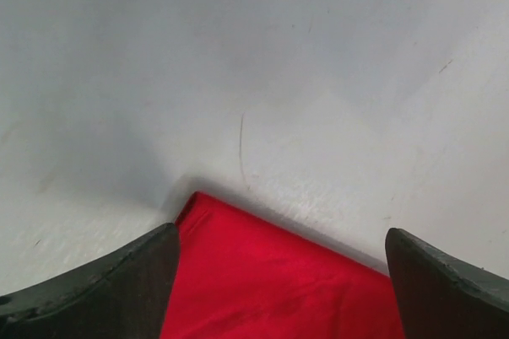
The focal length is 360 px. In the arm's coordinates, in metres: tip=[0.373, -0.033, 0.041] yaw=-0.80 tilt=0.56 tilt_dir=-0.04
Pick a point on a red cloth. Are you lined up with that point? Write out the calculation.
Red cloth: pixel (283, 325)
Going straight down, the gripper lands at: (253, 203)
Error right in the picture ≈ 0.016 m
Error up in the picture ≈ -0.094 m
Picture right, in the arm's axes = (cos(yaw), sin(yaw)) = (cos(-0.80), sin(-0.80)) = (0.697, -0.717)
Picture up, in the arm's axes = (-sin(yaw), cos(yaw)) = (0.717, 0.697)
Move = error right × picture right + error up × picture up = 0.016 × (0.697, -0.717) + (-0.094) × (0.717, 0.697) = (-0.056, -0.077) m
Target = tip + move = (0.373, -0.033) + (-0.056, -0.077) = (0.317, -0.110) m
Length of the move = √((-0.056)² + (-0.077)²) = 0.095 m
Lined up (within 0.02 m)? 0.095 ≥ 0.02, so no
